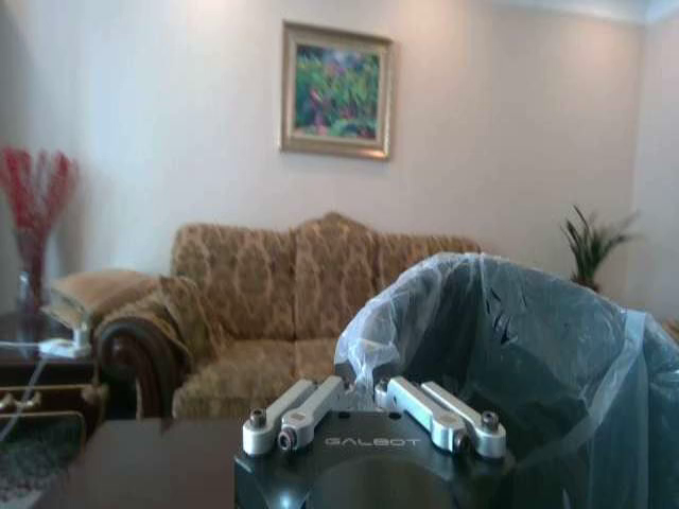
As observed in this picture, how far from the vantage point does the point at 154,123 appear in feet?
7.470

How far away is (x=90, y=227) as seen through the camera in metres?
2.245

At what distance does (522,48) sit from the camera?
106.17 inches

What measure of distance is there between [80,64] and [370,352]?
109.32 inches

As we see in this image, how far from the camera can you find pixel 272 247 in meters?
2.166

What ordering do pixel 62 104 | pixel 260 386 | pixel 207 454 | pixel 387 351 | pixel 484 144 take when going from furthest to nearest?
pixel 484 144 > pixel 62 104 > pixel 260 386 > pixel 207 454 > pixel 387 351

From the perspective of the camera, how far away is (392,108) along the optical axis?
2528mm

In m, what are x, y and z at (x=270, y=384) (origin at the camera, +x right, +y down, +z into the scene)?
(-0.323, 0.432, 1.551)

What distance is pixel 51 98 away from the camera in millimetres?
2173

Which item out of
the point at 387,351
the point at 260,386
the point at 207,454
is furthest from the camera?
the point at 260,386

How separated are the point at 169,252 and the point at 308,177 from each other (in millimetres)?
1019

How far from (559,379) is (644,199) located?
3.644m

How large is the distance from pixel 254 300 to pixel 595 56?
3103 mm

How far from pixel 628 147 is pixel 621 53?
597 millimetres

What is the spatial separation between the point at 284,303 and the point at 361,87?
1280mm

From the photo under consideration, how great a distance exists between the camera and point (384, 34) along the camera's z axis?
2495 millimetres

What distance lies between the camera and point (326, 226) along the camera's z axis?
2.267 meters

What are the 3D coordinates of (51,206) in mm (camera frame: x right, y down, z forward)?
(-1767, -231, 2088)

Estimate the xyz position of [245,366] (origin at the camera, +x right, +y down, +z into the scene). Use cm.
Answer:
(-45.6, 39.0, 163.5)

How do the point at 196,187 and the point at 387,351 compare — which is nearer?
the point at 387,351

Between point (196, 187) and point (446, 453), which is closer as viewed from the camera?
point (446, 453)

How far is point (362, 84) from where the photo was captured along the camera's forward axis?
2.470 m

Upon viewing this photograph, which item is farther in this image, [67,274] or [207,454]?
[67,274]
